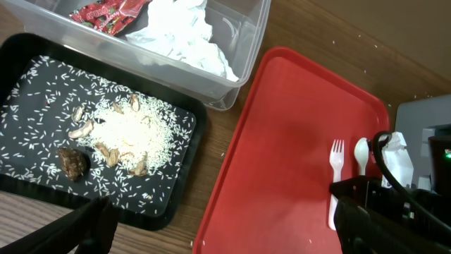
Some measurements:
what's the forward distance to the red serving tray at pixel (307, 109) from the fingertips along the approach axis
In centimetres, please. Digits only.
33.2
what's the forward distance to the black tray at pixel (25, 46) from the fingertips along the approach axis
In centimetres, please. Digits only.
24.9
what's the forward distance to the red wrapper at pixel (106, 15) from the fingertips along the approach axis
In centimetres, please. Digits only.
31.9
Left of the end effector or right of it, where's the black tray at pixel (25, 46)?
left
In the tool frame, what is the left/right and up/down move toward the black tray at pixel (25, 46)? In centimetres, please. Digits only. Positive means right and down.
-26.9, -3.7
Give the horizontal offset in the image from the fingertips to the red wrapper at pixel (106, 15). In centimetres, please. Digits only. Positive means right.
-18.5
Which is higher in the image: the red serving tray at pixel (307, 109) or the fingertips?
the red serving tray at pixel (307, 109)
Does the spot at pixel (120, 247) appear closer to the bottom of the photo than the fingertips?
yes
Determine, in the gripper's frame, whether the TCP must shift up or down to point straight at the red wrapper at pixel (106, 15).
up
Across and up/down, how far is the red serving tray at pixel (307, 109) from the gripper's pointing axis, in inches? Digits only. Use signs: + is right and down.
+6.0, +3.4
